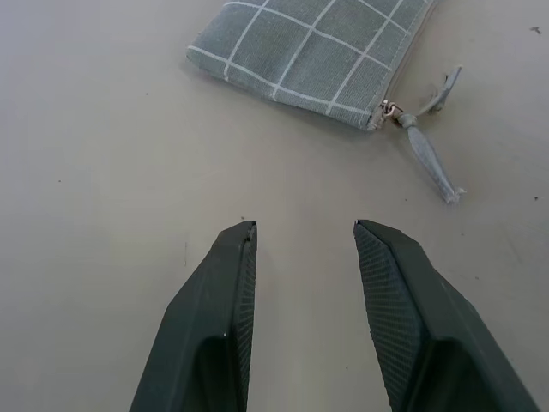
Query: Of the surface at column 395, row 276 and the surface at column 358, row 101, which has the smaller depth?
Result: the surface at column 395, row 276
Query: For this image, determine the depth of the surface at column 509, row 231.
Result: 15.3cm
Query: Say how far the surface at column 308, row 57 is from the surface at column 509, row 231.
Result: 12.8cm
